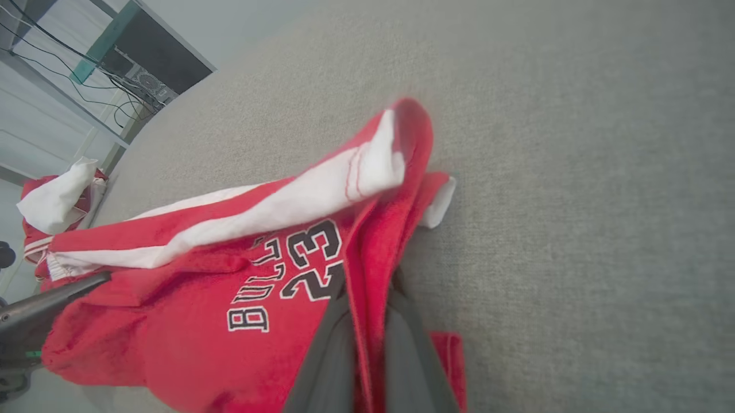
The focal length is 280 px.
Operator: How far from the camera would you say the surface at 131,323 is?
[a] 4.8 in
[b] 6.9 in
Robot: b
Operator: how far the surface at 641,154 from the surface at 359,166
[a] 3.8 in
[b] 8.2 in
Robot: a
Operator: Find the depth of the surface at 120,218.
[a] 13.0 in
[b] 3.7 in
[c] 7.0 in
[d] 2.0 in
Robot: a
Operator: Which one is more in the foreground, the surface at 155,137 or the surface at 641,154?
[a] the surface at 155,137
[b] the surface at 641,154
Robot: b
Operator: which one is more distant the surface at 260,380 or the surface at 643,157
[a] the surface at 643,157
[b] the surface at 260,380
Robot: b
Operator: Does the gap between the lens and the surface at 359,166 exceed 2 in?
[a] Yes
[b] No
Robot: a
